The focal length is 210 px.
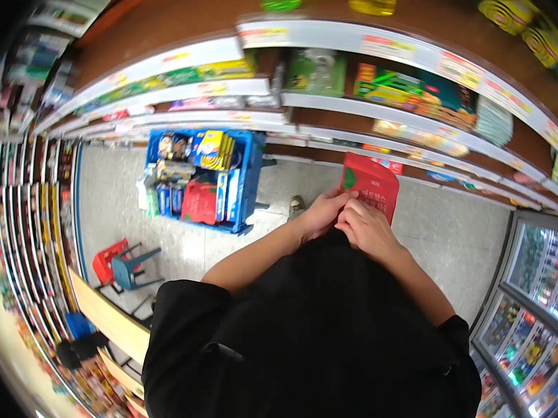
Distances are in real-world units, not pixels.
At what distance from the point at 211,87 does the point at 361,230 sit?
43.7 centimetres

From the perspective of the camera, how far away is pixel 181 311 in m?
0.297

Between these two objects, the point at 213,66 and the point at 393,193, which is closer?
the point at 213,66

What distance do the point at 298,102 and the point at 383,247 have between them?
0.368 metres

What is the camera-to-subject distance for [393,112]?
0.397m

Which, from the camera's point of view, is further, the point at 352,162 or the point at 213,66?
the point at 352,162

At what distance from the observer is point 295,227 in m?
0.410

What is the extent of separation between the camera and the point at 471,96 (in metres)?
0.302

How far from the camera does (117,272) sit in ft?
5.317

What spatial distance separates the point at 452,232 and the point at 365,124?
4.765 feet

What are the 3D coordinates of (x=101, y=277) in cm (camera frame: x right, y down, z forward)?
(-204.2, 75.3, 172.0)

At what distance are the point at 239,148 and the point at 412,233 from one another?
1345mm

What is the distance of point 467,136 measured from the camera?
353mm

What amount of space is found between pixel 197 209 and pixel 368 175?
2.251ft

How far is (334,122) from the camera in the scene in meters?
0.648

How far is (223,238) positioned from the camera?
171.9 centimetres

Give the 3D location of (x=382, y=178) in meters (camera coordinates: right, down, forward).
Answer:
(0.231, -0.070, 0.436)

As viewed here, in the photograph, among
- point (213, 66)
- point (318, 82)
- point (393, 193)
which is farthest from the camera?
point (393, 193)

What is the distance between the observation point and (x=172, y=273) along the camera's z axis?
2040mm

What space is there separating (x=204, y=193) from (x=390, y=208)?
0.718 m

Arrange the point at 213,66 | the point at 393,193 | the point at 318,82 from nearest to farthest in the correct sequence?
1. the point at 213,66
2. the point at 318,82
3. the point at 393,193

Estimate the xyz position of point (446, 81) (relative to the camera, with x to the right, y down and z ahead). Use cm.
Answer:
(37.4, -29.7, 30.8)
